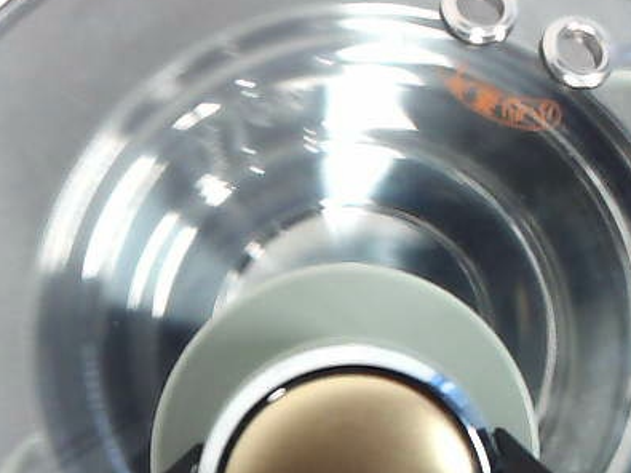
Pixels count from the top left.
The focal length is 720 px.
Q1. From this vantage point, how far off is pixel (464, 472)? In centimetres, please. A rough figure will do. Digits only.
A1. 10

Q2. Which object, pixel (53, 306) or pixel (19, 91), has more distance to the camera?
A2. pixel (19, 91)

Q3. Which of pixel (567, 331) and pixel (459, 472) is the camera farther from?
A3. pixel (567, 331)

Q4. Farther one, pixel (556, 306) or pixel (412, 321)?
A4. pixel (556, 306)

Q5. How much is the distance from pixel (412, 321) to pixel (556, 306)? In centimetres, please. A rough figure will do. Digits only.
A5. 23

